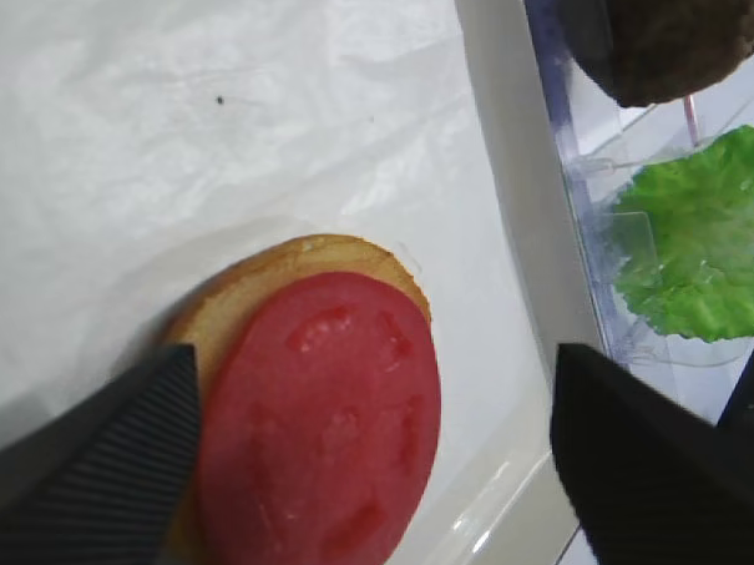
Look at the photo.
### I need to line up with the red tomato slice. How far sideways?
Left by 1.5cm

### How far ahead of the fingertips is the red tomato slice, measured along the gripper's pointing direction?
3.2cm

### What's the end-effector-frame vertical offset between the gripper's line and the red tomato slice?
Down by 3.1cm

